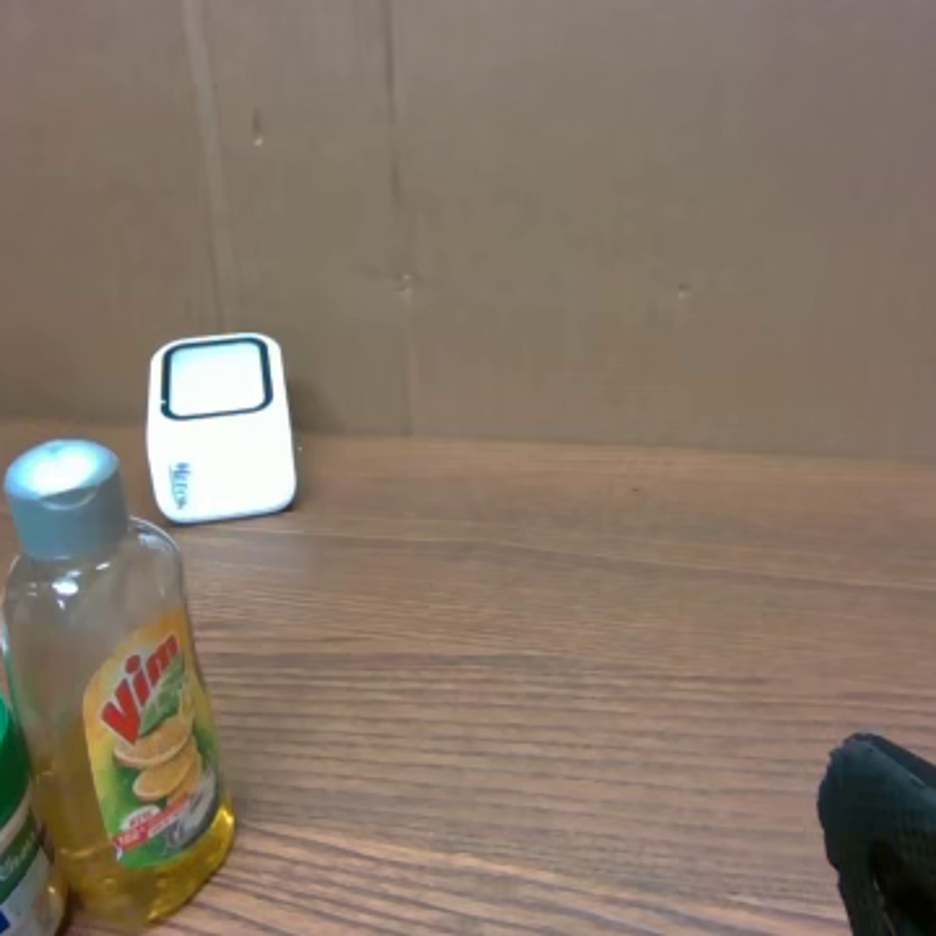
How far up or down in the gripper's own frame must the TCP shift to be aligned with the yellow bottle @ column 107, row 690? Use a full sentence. The TCP, moving up or down in the gripper's own frame to center on the yellow bottle @ column 107, row 690, needs to go 92 mm down.
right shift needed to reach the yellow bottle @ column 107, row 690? Nope
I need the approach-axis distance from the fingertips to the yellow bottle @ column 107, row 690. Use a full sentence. The approach depth from the fingertips to the yellow bottle @ column 107, row 690 is about 126 mm.
